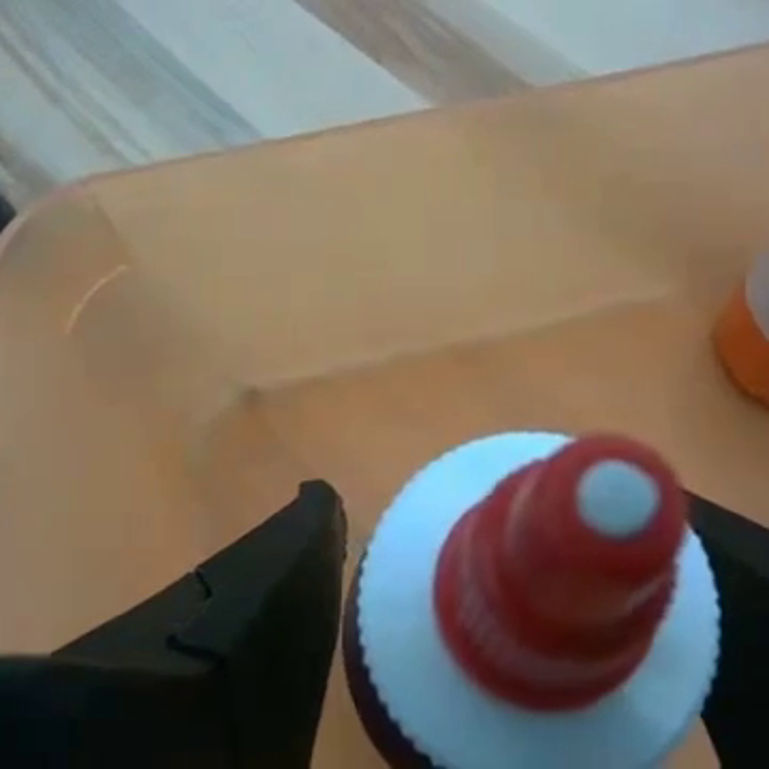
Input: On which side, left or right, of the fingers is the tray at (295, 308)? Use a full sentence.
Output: The lateral correction needed for the tray at (295, 308) is to the left.
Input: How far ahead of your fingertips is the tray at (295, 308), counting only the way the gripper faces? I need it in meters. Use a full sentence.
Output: For the fingertips to be even with the tray at (295, 308), the arm must advance 0.052 m.
